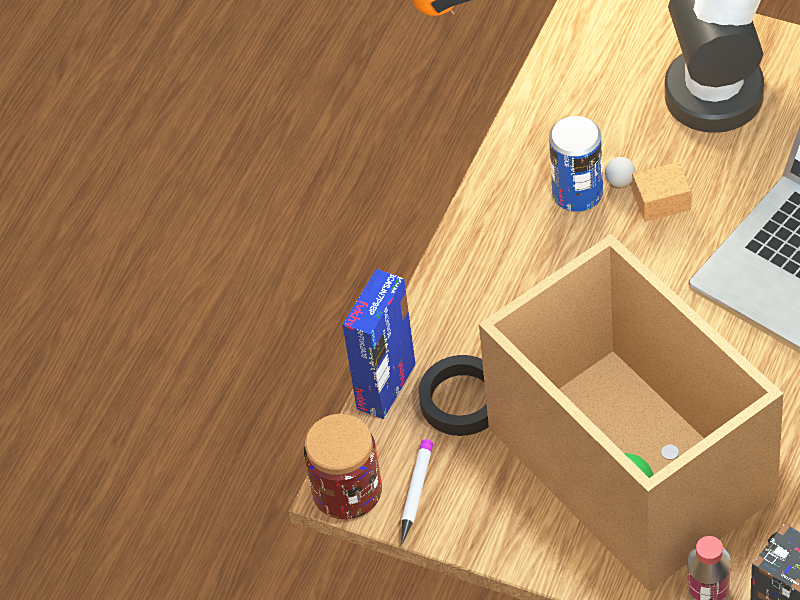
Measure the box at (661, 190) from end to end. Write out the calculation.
Real size ≈ 7.0 cm
Opposite edges: (635, 198), (688, 184)
Apparent size = sqrt((688 - 635)^2 + (198 - 184)^2) = 55 px
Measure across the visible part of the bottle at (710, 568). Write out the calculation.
Real size ≈ 4.8 cm
Opposite edges: (688, 568), (730, 568)
Apparent size = 730 - 688 = 42 px
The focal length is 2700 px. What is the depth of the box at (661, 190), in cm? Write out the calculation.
Depth = focal length * real size / apparent size = 2700 * 7.0 / 55 = 343.6 cm
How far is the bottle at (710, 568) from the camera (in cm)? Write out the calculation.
Depth = focal length * real size / apparent size = 2700 * 4.8 / 42 = 308.6 cm
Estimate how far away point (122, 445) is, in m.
4.28
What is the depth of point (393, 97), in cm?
466.6
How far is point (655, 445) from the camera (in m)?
3.27
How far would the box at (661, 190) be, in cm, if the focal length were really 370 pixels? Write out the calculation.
Depth = focal length * real size / apparent size = 370 * 7.0 / 55 = 47.1 cm
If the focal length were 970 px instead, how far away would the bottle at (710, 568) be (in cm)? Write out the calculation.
Depth = focal length * real size / apparent size = 970 * 4.8 / 42 = 110.9 cm
